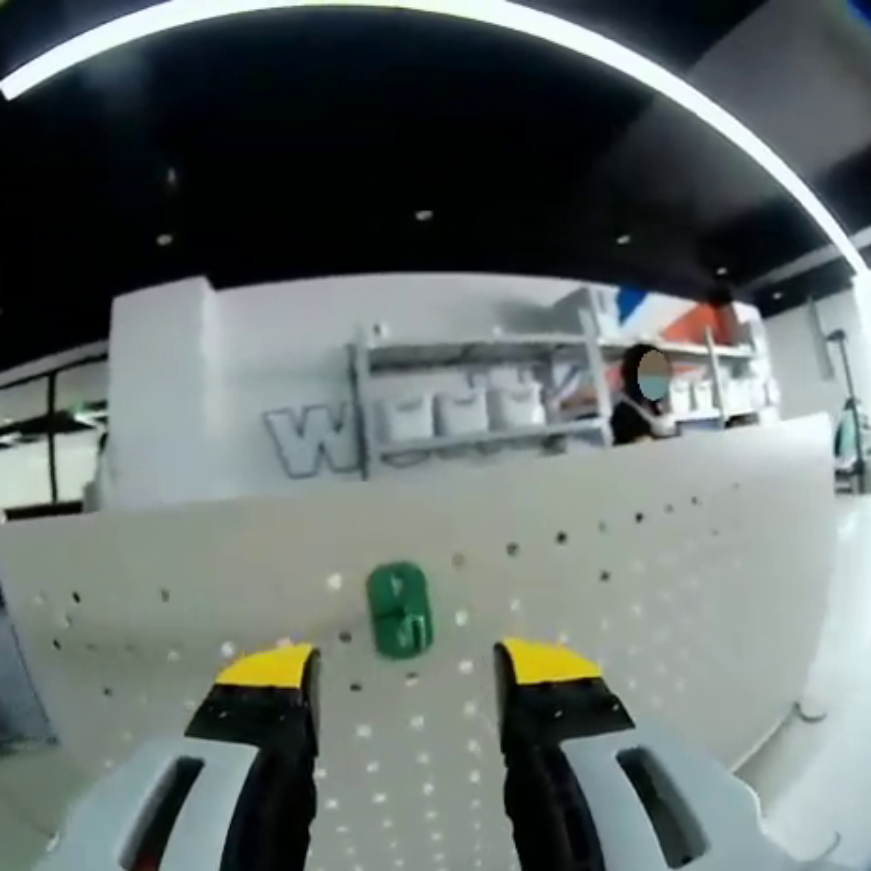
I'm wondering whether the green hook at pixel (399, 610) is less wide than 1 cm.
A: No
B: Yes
A: No
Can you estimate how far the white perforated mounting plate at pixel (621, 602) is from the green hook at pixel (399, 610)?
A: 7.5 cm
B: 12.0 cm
B: 12.0 cm
